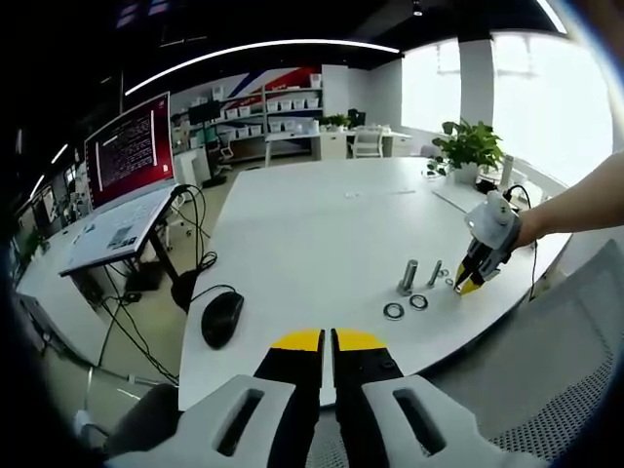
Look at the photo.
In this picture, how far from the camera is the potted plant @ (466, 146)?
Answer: In camera coordinates, the potted plant @ (466, 146) has a depth of 0.786 m.
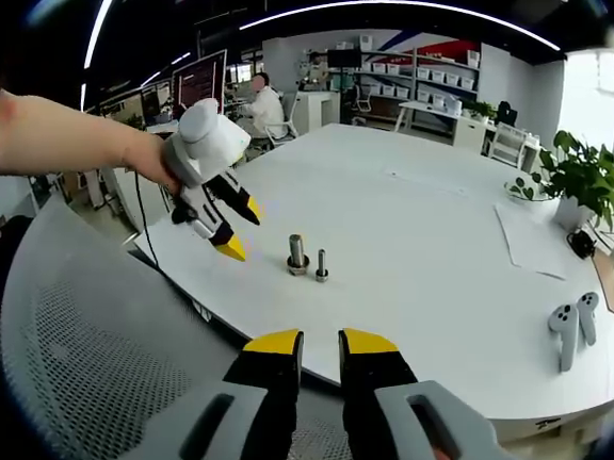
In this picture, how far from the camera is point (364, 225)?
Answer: In camera coordinates, point (364, 225) has a depth of 0.457 m.
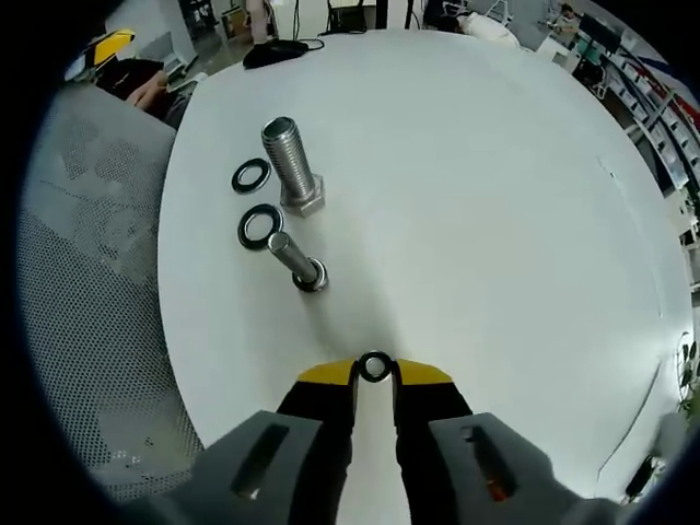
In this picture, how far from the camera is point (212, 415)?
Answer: In camera coordinates, point (212, 415) has a depth of 0.109 m.
